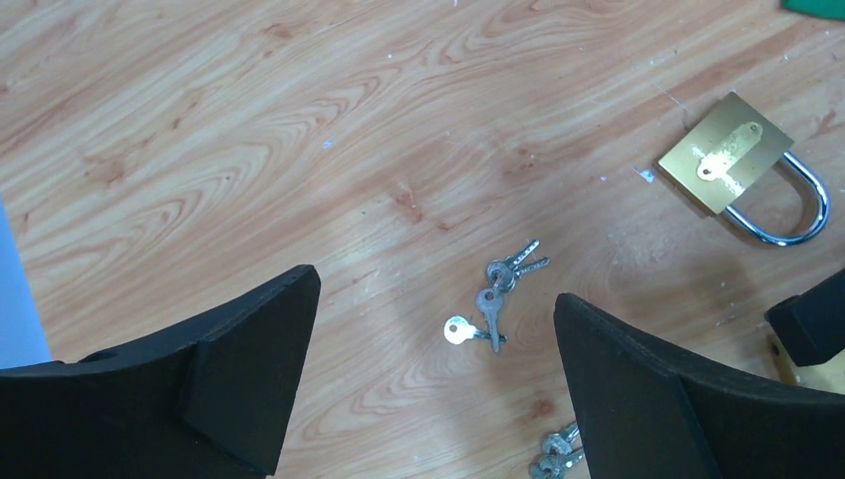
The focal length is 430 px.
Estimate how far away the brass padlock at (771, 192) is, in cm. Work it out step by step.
Real size ≈ 9.8 cm
Edges: (692, 128), (819, 230)
Size in pixels = sqrt((819 - 692)^2 + (230 - 128)^2) = 163 px
Depth = focal length * real size / size in pixels = 430 * 9.8 / 163 = 25.9 cm
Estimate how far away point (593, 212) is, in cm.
29.5
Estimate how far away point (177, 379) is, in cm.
7.4
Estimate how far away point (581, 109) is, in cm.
30.3
